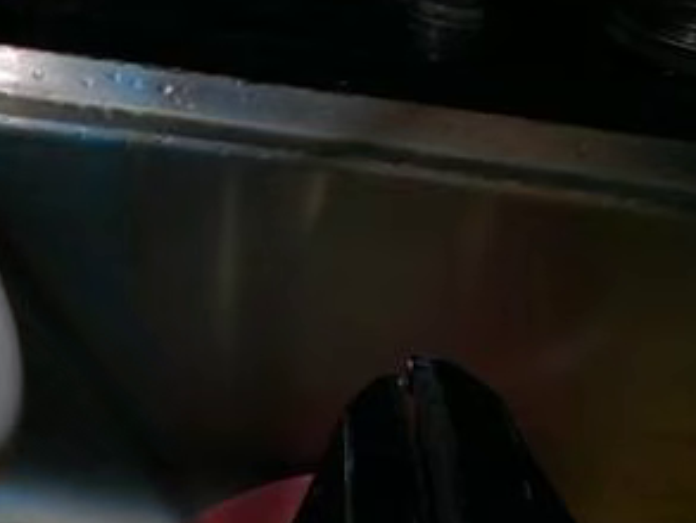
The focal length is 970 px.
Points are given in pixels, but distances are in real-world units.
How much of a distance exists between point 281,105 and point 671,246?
153 millimetres

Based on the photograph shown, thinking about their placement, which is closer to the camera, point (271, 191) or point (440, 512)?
point (440, 512)

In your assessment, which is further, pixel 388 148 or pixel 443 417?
pixel 388 148

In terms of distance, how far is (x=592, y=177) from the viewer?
351 millimetres

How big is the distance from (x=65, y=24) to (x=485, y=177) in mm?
165

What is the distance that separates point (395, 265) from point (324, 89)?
7.1cm

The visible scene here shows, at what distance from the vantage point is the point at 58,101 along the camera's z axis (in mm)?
339

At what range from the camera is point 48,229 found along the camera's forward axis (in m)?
0.356

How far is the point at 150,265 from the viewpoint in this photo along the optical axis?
0.365 m

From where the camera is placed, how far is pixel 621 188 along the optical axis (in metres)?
0.351

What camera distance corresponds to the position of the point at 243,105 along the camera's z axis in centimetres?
34.9

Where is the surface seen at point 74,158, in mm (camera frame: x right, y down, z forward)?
(-99, -38, 341)

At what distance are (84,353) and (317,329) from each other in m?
0.096

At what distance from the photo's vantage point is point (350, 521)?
0.266 ft

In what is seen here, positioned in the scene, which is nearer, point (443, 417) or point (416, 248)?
point (443, 417)

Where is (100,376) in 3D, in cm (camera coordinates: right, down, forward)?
(-10.3, 4.7, 39.4)

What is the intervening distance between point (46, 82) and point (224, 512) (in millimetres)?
195

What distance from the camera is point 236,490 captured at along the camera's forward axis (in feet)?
1.387

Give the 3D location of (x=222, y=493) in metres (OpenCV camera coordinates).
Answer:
(-0.057, 0.102, 0.421)

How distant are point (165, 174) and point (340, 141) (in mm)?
65

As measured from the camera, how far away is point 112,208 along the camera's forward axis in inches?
13.87
